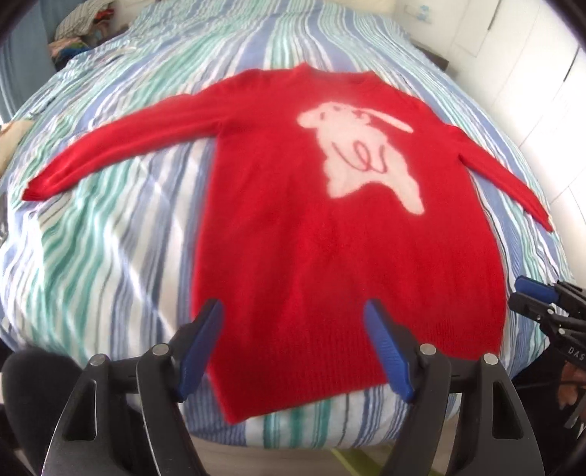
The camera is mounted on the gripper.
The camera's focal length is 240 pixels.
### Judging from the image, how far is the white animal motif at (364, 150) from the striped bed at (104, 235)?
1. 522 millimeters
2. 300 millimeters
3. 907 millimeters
2

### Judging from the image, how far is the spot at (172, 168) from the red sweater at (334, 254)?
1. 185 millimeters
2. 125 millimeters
1

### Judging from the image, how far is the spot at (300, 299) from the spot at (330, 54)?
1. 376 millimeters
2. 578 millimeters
2

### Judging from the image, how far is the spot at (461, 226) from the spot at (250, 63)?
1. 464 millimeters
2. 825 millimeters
1

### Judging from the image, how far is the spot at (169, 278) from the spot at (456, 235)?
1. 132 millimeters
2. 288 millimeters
2

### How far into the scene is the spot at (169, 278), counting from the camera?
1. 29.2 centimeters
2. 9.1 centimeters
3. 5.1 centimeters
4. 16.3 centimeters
4

